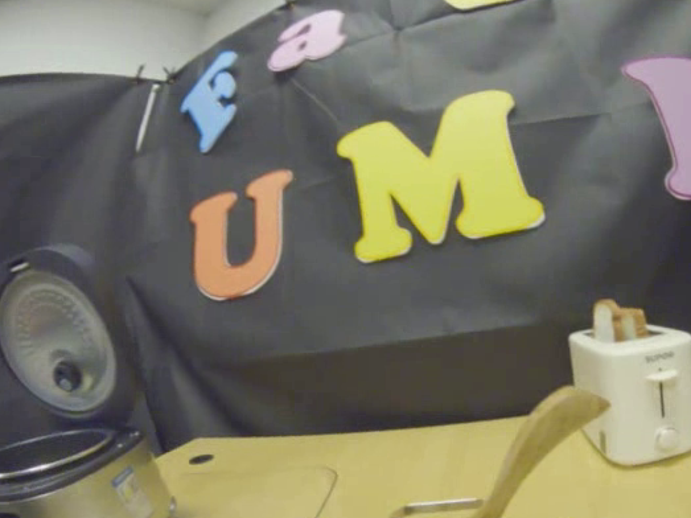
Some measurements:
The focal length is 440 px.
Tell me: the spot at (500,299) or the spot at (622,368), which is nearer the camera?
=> The spot at (622,368)
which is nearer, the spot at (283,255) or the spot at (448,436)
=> The spot at (448,436)
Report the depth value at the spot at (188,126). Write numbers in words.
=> One hundred twenty-five centimetres
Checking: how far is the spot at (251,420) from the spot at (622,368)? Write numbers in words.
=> Eighty-one centimetres
